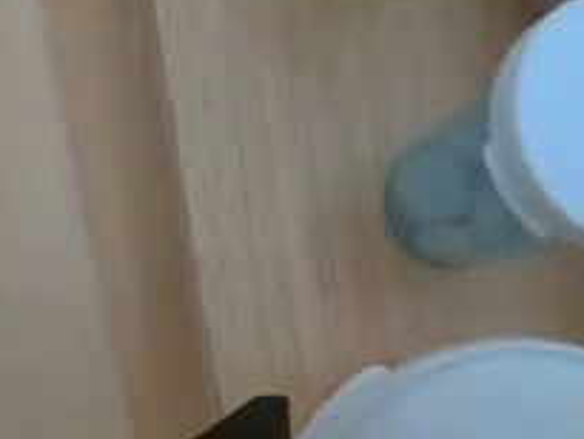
Tell me how far it is between point (x=528, y=369) and point (x=146, y=29). Report lengths in millimeters. Just the number.
Answer:
97
Quick one: depth of point (x=240, y=18), in millimeters? Just the number.
Answer:
151
Depth estimate for point (x=209, y=377), please. Report lengths in millimeters. Just the number.
Answer:
147
Can you tell if point (x=15, y=49) is more than 90 mm away from the camera? Return a boolean.
Answer:
True
Point (x=123, y=104) vs point (x=440, y=109): is the first one nearer the camera? Return a boolean.
Answer:
False
how far away is point (x=146, y=29) from the camera in this shot
Report lengths in millimeters. Just the number.
Answer:
154
